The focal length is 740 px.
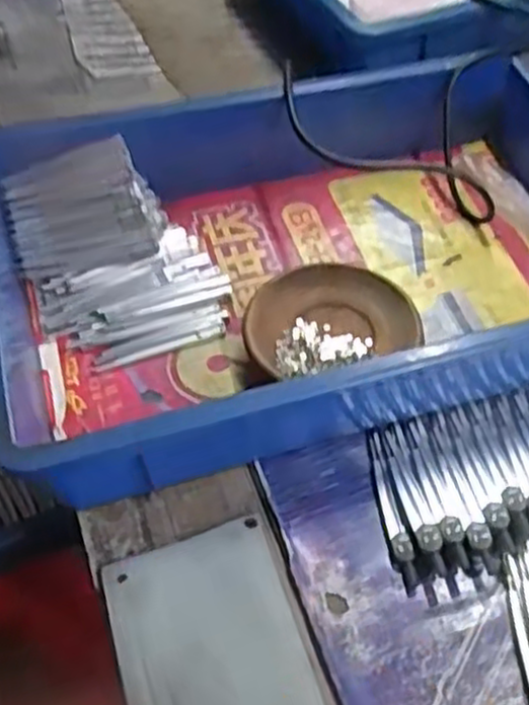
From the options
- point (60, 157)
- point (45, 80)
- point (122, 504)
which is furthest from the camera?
point (45, 80)

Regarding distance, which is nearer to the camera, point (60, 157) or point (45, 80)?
point (60, 157)

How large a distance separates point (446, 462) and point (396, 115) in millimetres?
305

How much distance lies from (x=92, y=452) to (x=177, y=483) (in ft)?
0.249

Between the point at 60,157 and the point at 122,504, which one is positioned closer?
the point at 122,504

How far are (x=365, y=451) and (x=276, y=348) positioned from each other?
0.088m

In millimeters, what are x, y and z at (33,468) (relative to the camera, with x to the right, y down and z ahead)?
(-113, 62, 390)

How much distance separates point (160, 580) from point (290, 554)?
74mm

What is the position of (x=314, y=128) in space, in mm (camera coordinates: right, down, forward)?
(44, -168, 611)

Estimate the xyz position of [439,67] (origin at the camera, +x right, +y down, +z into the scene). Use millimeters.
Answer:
(140, -217, 604)

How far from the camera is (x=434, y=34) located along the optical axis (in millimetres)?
653

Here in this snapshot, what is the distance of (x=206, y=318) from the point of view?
534 mm

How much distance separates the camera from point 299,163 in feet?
2.043

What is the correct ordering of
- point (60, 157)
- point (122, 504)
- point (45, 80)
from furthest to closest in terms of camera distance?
point (45, 80) → point (60, 157) → point (122, 504)

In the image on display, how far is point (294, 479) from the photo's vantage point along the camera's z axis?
18.02 inches

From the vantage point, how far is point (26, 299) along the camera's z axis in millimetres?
551

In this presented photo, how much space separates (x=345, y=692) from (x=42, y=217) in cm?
38.2

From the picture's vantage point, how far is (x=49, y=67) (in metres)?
0.746

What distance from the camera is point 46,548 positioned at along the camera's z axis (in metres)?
0.591

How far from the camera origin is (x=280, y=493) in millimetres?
449

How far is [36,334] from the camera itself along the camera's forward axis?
537 mm

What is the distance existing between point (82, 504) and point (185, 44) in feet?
1.668
